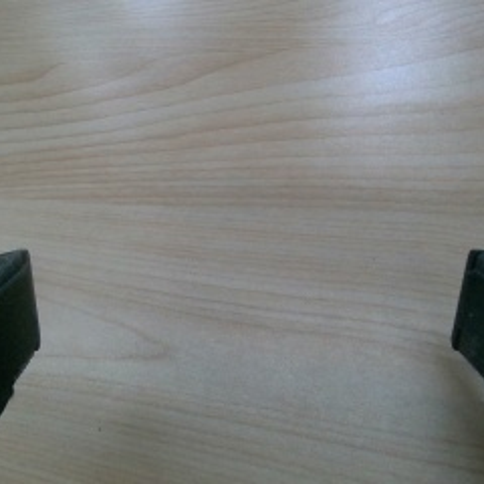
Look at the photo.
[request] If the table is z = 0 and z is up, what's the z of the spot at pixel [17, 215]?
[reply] 0 millimetres
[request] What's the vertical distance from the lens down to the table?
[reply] 110 millimetres
